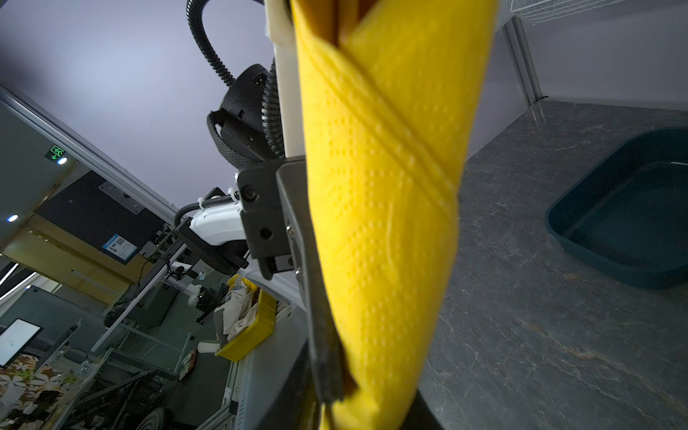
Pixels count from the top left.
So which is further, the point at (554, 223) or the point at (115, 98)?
point at (115, 98)

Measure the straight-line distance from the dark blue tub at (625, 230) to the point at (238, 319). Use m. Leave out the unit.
0.965

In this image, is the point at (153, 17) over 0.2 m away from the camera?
yes

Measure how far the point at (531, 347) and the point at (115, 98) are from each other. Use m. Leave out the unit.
0.973

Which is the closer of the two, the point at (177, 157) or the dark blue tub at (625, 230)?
dark blue tub at (625, 230)

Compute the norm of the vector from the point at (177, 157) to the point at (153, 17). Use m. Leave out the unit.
0.291

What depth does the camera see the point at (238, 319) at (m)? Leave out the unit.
0.802

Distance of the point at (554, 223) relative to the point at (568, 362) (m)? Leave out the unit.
0.202

